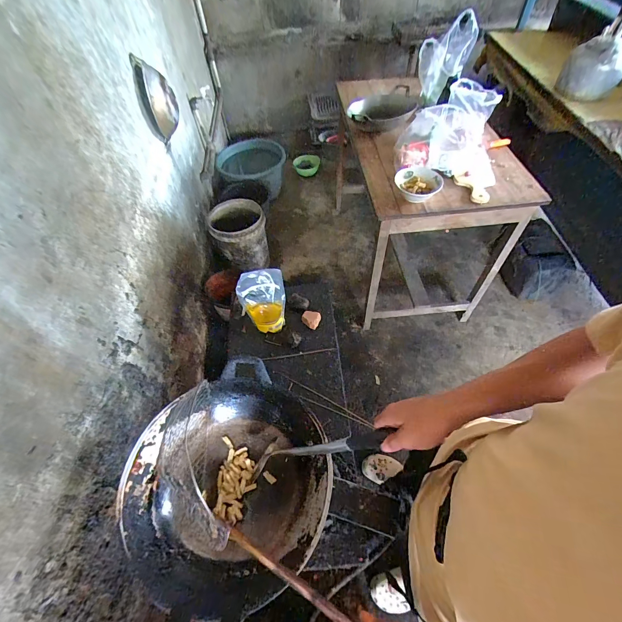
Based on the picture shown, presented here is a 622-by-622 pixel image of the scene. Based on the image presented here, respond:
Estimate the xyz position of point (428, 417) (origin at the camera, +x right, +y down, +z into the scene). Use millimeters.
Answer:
(155, 141, 419)

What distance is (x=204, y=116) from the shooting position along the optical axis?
2.13 m

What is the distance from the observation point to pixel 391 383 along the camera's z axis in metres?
1.58

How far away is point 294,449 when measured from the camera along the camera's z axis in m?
0.62

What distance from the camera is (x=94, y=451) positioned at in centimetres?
77.9

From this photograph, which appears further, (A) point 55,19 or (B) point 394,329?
(B) point 394,329

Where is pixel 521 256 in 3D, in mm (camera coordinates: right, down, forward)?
(1113, -283, 1707)

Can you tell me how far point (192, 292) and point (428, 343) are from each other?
1.26 metres

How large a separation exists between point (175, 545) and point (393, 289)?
1.64 meters

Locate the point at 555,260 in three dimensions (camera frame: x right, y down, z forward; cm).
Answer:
(130.0, -26.7, 171.5)

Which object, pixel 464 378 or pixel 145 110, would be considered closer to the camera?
pixel 145 110

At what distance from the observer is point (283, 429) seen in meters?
0.81

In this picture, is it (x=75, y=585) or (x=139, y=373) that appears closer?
(x=75, y=585)

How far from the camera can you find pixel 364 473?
0.87 metres

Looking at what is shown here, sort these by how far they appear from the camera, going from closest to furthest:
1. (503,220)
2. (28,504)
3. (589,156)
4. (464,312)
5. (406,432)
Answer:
(406,432) < (28,504) < (503,220) < (589,156) < (464,312)

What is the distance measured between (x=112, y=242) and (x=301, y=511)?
921 millimetres

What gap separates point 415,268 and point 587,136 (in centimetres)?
92.0

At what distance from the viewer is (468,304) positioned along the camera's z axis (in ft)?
5.31

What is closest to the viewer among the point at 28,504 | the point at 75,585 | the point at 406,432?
the point at 406,432

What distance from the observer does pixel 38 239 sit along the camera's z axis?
2.303ft

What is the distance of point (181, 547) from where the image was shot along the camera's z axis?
0.65 metres

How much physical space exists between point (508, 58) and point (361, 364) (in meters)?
2.10

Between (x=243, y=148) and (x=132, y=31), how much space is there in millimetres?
1139
